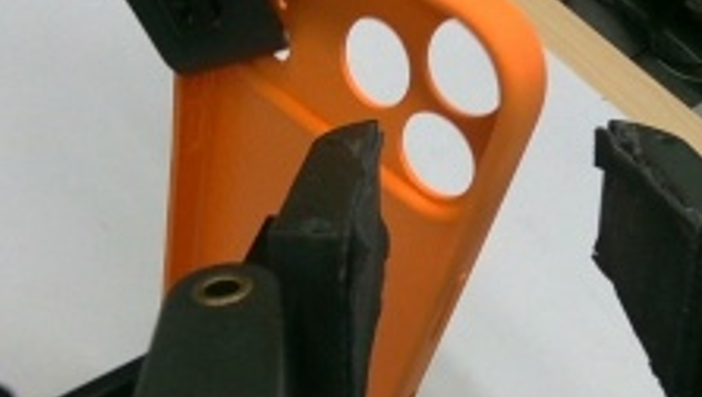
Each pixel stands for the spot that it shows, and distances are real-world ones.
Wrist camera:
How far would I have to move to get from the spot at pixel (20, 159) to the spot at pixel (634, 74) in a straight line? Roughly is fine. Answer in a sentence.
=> The straight-line distance between the spot at pixel (20, 159) and the spot at pixel (634, 74) is 412 millimetres.
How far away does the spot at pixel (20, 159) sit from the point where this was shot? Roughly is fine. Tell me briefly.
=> The spot at pixel (20, 159) sits 292 millimetres from the camera.
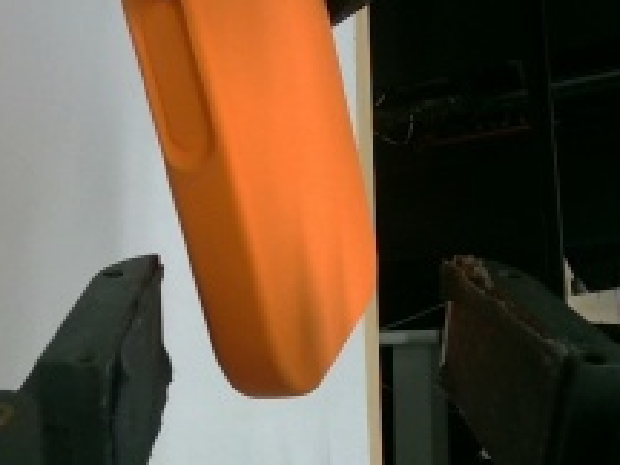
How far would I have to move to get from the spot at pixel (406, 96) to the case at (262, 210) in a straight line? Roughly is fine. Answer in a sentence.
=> The straight-line distance between the spot at pixel (406, 96) and the case at (262, 210) is 1961 millimetres.
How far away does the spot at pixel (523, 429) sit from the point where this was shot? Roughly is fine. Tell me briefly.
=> The spot at pixel (523, 429) sits 79 millimetres from the camera.
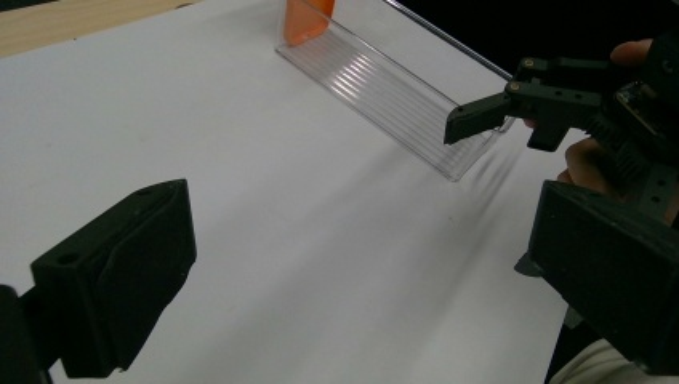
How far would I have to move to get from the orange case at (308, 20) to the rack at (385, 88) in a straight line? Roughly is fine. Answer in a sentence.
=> The straight-line distance between the orange case at (308, 20) and the rack at (385, 88) is 119 millimetres.
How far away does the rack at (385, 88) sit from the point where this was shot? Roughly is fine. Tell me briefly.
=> The rack at (385, 88) sits 406 millimetres from the camera.
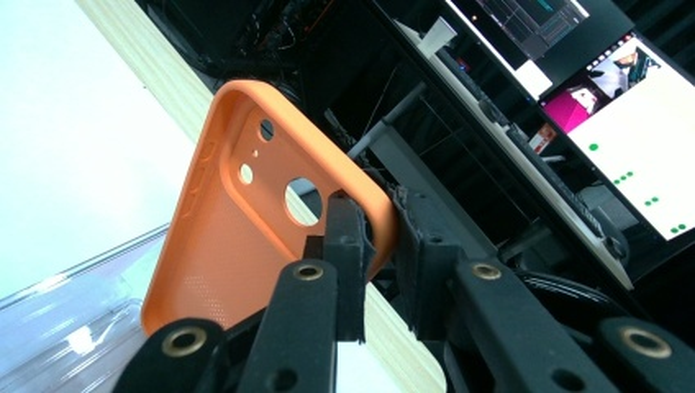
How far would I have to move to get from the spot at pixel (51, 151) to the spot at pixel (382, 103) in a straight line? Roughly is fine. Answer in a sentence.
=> The straight-line distance between the spot at pixel (51, 151) and the spot at pixel (382, 103) is 1544 millimetres.
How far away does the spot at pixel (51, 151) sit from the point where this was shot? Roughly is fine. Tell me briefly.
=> The spot at pixel (51, 151) sits 216 millimetres from the camera.
